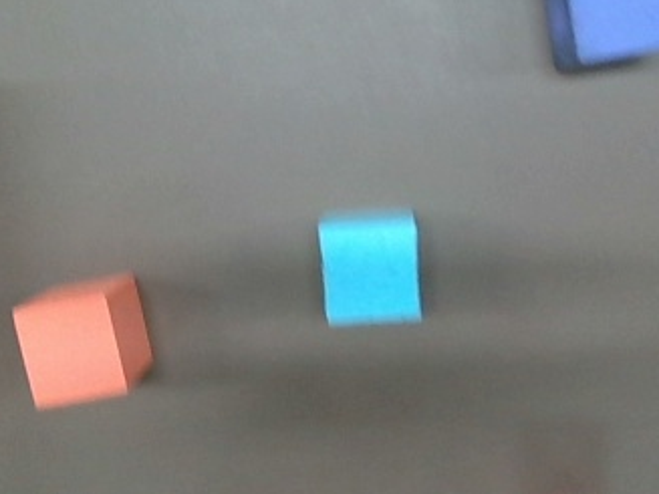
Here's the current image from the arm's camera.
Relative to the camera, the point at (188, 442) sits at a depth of 22.2 inches.
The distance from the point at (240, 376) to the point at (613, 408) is 10.3 inches.
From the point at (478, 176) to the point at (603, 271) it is 4.3 inches.
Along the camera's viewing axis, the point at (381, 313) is 18.8 inches out.
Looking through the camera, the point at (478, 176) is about 20.4 inches away.
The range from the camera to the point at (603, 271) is 20.7 inches.
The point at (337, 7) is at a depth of 19.8 inches.
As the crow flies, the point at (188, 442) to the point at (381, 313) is 7.3 inches.
